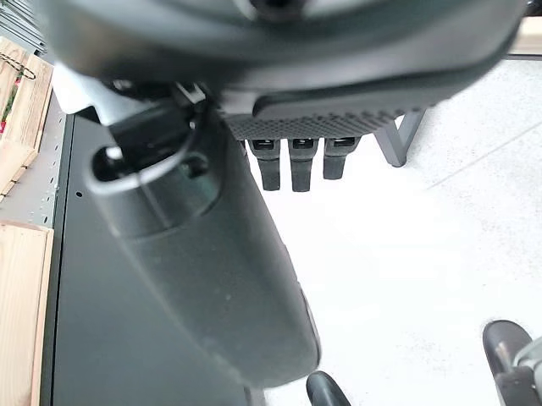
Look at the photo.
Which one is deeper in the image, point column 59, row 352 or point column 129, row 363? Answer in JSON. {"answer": "point column 129, row 363"}
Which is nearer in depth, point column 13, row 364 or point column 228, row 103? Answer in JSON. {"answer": "point column 228, row 103"}
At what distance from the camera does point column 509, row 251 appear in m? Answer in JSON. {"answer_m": 0.423}
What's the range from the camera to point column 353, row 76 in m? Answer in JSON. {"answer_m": 0.049}
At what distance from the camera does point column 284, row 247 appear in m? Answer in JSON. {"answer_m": 0.066}
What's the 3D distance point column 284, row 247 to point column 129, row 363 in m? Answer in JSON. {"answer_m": 0.436}
